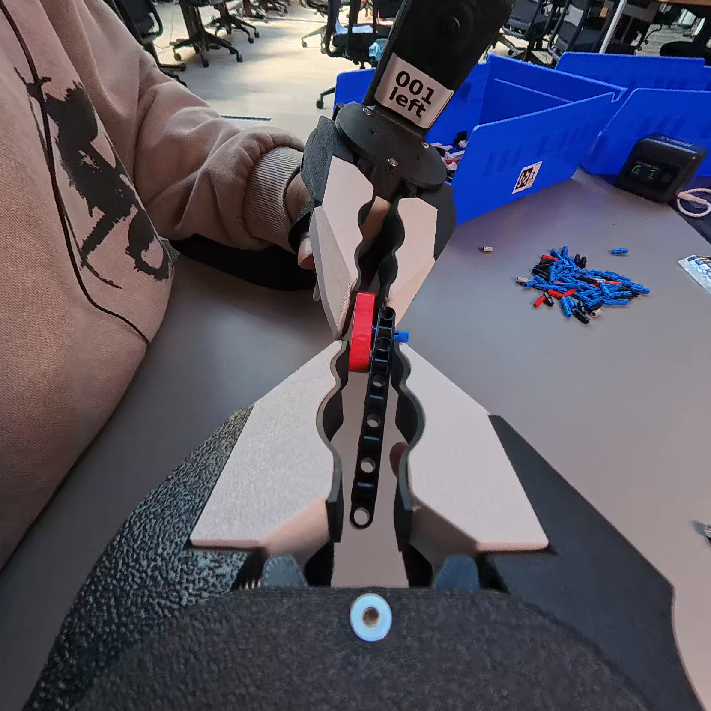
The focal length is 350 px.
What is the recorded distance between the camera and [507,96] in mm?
527

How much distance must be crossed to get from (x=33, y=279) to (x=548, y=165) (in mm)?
511

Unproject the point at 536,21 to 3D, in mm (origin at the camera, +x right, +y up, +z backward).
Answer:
(1731, 3127, -3372)

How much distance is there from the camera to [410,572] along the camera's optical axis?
0.168m

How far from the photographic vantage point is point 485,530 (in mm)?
62

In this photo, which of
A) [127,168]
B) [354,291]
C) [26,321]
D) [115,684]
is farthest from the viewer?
[127,168]

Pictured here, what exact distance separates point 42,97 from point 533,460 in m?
0.306

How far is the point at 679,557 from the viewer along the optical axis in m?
0.170

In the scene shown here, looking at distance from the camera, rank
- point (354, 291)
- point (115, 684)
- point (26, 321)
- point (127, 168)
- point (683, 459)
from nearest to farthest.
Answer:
point (115, 684), point (354, 291), point (26, 321), point (683, 459), point (127, 168)

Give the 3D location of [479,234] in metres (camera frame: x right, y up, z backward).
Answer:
(0.142, 0.133, -0.390)

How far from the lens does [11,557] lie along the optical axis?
178 mm

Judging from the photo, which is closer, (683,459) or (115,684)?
(115,684)

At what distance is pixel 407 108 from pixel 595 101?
32.7cm

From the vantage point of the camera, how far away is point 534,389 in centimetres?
24.6

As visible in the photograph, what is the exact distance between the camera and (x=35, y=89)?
211mm

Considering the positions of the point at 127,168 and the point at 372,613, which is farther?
the point at 127,168

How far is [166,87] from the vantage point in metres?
0.328

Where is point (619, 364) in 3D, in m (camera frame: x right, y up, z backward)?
(0.210, -0.009, -0.261)

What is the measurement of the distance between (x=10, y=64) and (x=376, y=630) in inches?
11.99

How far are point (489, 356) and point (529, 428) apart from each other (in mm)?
67

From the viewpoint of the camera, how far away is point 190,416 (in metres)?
0.233

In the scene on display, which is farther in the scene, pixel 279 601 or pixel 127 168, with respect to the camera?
pixel 127 168

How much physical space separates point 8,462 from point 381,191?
9.29 inches
